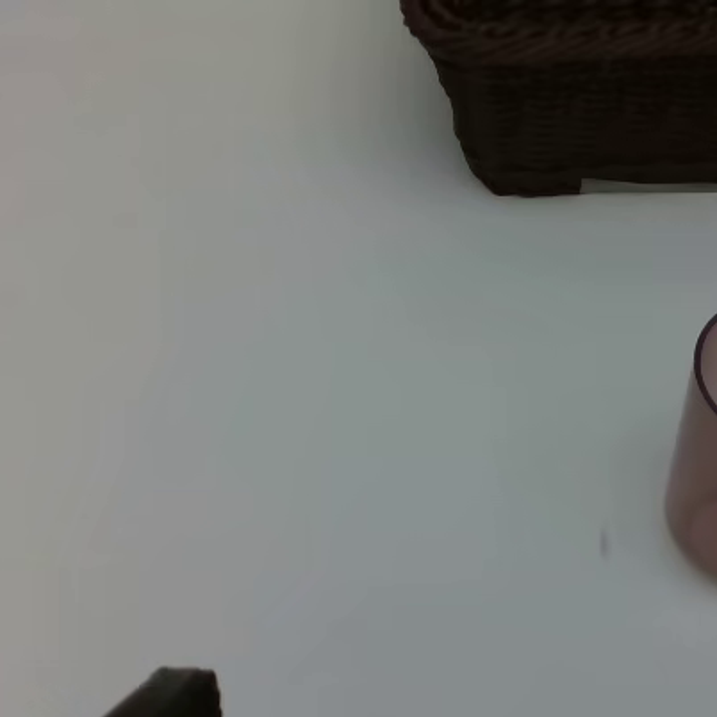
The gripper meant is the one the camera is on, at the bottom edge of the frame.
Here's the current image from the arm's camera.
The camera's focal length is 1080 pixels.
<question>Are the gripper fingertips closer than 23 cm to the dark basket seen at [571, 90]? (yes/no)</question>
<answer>no</answer>
